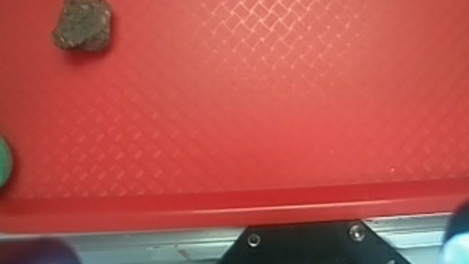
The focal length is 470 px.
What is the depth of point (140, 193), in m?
0.287
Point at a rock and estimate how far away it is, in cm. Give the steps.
Pixel: (86, 22)
Edges: (58, 20), (111, 23)
Size in pixels = √((111 − 58)² + (23 − 20)²) = 53 px
Physical size ≈ 3.1 cm
Depth = focal length × physical size ÷ size in pixels = 470 × 3.1 ÷ 53 = 27.5 cm
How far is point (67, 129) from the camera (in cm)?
28.8
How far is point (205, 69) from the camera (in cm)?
29.2
